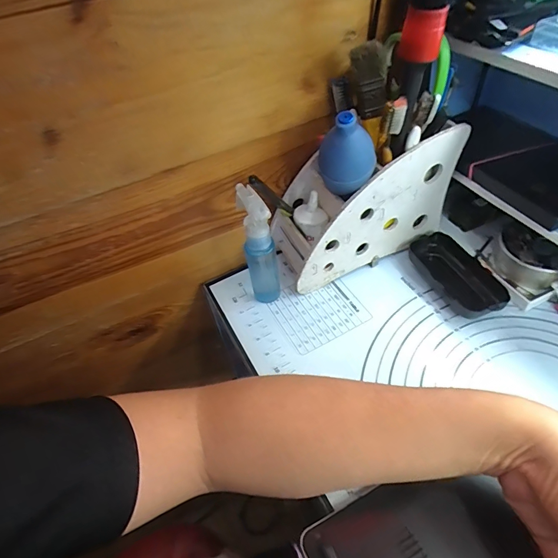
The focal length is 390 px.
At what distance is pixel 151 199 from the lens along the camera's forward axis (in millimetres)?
357

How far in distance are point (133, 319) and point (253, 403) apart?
223 mm

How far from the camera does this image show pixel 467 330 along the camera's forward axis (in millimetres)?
383

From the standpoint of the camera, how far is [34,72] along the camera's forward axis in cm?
26.2

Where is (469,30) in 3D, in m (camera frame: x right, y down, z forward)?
(0.155, -0.202, 0.318)

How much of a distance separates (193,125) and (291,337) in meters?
0.218

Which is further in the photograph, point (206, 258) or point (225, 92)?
point (206, 258)

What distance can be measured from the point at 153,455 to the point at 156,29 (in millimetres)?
300

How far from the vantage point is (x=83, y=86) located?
0.878 feet

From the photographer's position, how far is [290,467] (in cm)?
27.0

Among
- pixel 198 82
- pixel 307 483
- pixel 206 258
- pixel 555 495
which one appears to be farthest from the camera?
pixel 206 258

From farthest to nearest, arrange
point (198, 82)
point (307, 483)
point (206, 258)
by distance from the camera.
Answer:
point (206, 258)
point (198, 82)
point (307, 483)

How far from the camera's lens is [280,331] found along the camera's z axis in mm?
402

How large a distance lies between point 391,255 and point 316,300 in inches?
4.11

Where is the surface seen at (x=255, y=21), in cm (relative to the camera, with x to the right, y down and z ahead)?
(-1.8, -19.4, 29.3)

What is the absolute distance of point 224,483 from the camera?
0.288 metres

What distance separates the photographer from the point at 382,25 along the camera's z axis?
1.131 ft

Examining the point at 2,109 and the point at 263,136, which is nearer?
the point at 2,109

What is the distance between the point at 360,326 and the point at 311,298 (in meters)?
0.061

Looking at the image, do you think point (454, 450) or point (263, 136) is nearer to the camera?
point (454, 450)

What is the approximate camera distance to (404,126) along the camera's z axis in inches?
13.37

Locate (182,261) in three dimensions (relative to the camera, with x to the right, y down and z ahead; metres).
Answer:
(-0.106, -0.019, 0.424)
